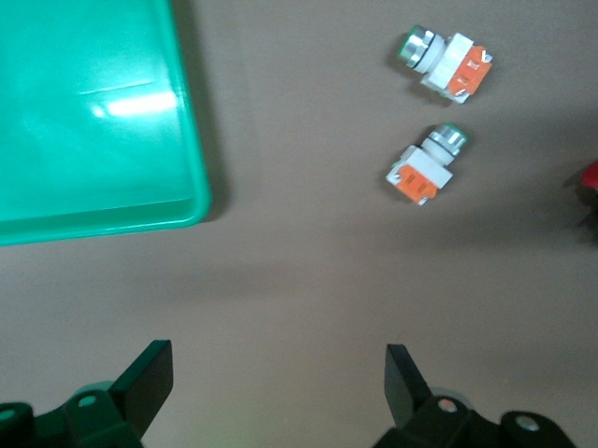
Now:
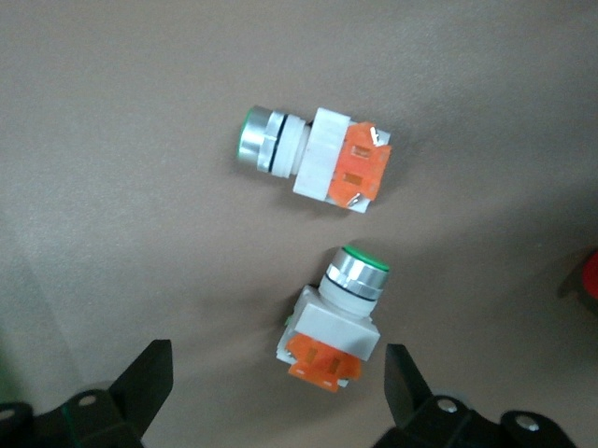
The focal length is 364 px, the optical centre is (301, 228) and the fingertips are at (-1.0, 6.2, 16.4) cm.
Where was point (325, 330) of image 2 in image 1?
[423, 165]
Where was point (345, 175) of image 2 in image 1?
[460, 76]
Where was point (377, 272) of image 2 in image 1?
[461, 138]
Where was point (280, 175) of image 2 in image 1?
[419, 71]
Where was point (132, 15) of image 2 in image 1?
out of view
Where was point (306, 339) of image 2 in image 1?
[410, 168]
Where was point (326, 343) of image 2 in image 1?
[421, 174]
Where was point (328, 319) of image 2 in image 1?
[426, 160]
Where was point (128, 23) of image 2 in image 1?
out of view
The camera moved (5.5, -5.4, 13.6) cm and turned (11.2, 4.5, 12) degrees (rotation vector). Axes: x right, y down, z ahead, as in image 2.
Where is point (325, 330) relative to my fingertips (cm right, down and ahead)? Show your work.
Match in image 1: (423, 165)
Lens distortion: small
Corrected for the turn = (423, 165) rotated by (-11.2, -4.5, -12) degrees = (382, 217)
Shift in y = 217 - 330 = -113 px
Pixels from centre = 217 - 228 = -11 px
Depth = (focal length * move down - pixels from centre * move ahead) / shift = (364 * (-5.4) - (-11) * 13.6) / (-113) = (-1965.6 - (-149.6)) / (-113) = -1816 / (-113) = 16.1 cm
Right of the camera = (x - centre x) * depth / focal length = (325 - 301) * 16.1 / 364 = 1.1 cm
Down from the camera = (y - centre y) * depth / focal length = (330 - 228) * 16.1 / 364 = 4.5 cm
From the fingertips = (right, down, depth) - fingertips = (1.1, 4.5, 16.1) - (-1.0, 6.2, 16.4) = (2.1, -1.7, -0.3) cm
Would closing now pinch that exact spot? maybe
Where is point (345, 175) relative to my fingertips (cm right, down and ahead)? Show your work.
Match in image 1: (460, 76)
Lens distortion: small
Corrected for the turn = (460, 76) rotated by (-11.2, -4.5, -12) degrees = (394, 133)
Shift in x = 394 - 345 = 49 px
Pixels from centre = 394 - 301 = 93 px
Depth = (focal length * move right - pixels from centre * move ahead) / shift = (364 * 5.5 - 93 * 13.6) / 49 = (2002 - 1264.8) / 49 = 737.2 / 49 = 15.0 cm
Right of the camera = (x - centre x) * depth / focal length = (345 - 301) * 15.0 / 364 = 1.8 cm
Down from the camera = (y - centre y) * depth / focal length = (175 - 228) * 15.0 / 364 = -2.2 cm
From the fingertips = (right, down, depth) - fingertips = (1.8, -2.2, 15.0) - (-1.0, 6.2, 16.4) = (2.8, -8.4, -1.4) cm
Would closing now pinch that exact spot? no
